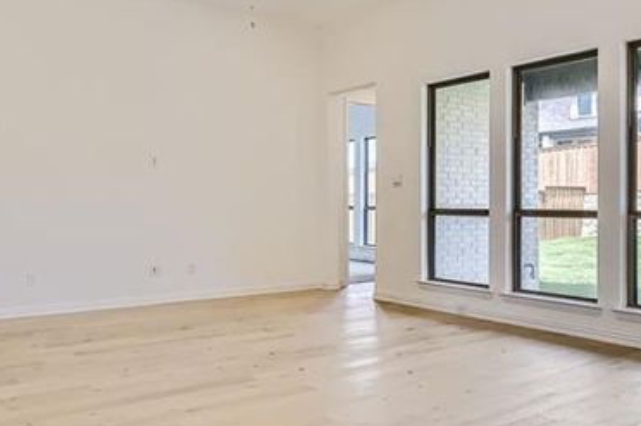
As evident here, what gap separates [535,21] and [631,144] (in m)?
1.39

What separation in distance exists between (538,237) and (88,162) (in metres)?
4.42

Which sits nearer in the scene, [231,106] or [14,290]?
[14,290]

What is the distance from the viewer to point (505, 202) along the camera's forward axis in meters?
5.96

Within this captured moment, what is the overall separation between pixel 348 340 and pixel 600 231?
2202 millimetres

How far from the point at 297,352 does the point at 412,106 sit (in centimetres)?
326

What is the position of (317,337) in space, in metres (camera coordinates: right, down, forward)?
(-0.03, 1.02, 5.32)

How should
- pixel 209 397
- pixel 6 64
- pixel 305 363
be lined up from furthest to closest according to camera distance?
1. pixel 6 64
2. pixel 305 363
3. pixel 209 397

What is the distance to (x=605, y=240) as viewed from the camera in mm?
5176

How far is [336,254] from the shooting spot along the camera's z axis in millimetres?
8265

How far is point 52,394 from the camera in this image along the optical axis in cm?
371

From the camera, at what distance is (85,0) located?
642 centimetres

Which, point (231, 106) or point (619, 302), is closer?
point (619, 302)

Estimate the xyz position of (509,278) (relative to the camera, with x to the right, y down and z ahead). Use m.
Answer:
(1.73, 0.60, 5.97)

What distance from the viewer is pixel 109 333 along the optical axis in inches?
211

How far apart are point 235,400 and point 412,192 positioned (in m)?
3.83

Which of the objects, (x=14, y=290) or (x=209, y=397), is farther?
(x=14, y=290)

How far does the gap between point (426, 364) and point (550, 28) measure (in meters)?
3.10

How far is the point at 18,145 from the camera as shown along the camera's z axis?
607 centimetres

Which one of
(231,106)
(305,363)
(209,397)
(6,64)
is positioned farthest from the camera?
(231,106)

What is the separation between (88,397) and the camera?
3653 millimetres

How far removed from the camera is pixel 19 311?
6060 mm

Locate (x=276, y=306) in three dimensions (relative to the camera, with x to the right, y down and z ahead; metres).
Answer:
(-0.47, 0.98, 6.83)
